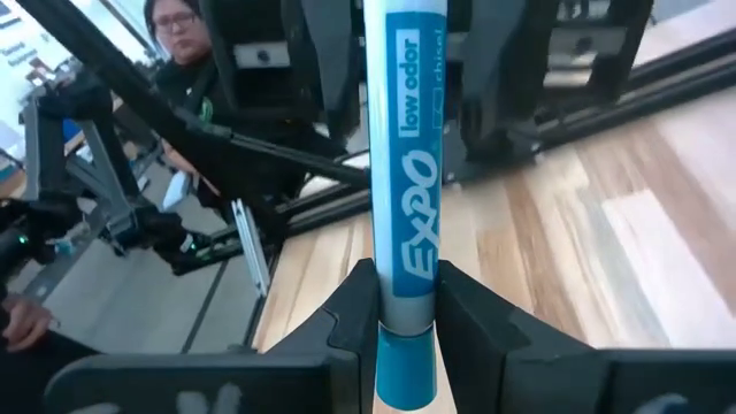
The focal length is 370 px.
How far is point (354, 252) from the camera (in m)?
0.518
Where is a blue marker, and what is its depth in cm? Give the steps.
Location: (401, 230)
Endpoints: (373, 205), (439, 205)
Size in the image = 439 - 373 = 66 px
Physical size ≈ 1.6 cm
Distance from the camera = focal length × physical size / size in the image = 370 × 1.6 / 66 = 9.0 cm
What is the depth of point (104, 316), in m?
2.651
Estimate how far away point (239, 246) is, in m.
0.656
